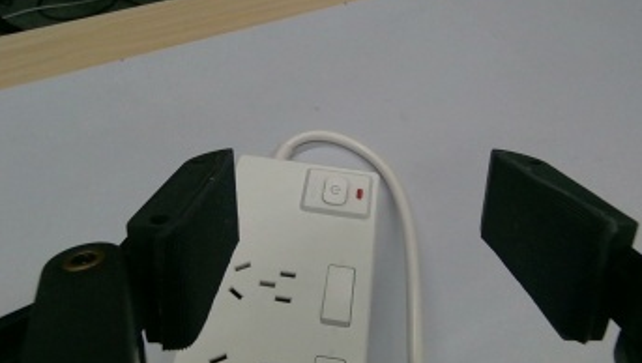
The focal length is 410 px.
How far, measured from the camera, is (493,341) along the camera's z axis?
0.697ft

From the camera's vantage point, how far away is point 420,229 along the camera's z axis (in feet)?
0.810

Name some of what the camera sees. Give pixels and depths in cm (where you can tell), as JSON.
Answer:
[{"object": "power switch", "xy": [337, 193], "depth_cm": 23.0}, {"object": "cord", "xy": [412, 259]}]

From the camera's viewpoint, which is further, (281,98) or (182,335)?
(281,98)

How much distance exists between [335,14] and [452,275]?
24.9 cm

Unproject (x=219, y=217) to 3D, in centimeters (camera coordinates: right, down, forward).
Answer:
(-2.2, 0.8, 9.2)

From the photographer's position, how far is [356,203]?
22.8 centimetres

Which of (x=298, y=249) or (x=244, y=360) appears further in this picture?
(x=298, y=249)

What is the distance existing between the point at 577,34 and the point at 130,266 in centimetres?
40.8

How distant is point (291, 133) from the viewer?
0.941 feet

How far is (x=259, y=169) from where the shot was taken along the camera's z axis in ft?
0.792

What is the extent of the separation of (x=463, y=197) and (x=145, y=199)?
0.663 ft

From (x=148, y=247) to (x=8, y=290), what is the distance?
0.708ft

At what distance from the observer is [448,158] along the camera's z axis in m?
0.276

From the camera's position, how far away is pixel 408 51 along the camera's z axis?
33.4 cm

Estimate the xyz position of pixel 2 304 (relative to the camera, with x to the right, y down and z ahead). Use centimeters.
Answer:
(-17.1, 6.6, 22.4)

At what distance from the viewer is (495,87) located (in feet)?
1.026

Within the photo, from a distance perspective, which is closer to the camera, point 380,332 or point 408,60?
point 380,332
